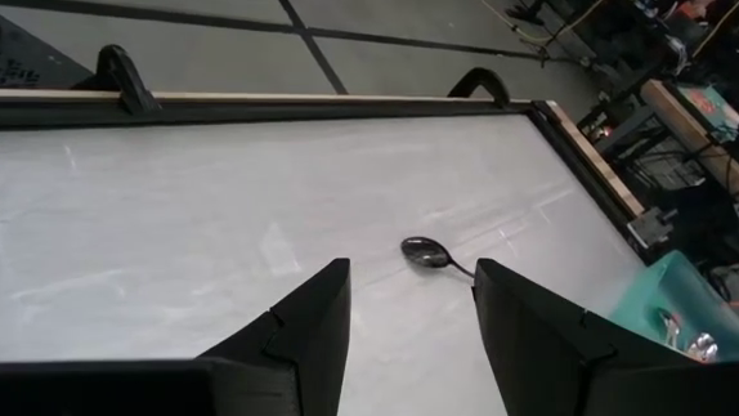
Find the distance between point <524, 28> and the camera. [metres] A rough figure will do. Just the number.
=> 4.26
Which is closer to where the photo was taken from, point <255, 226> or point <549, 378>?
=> point <549, 378>
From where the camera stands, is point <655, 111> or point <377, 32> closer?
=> point <655, 111>
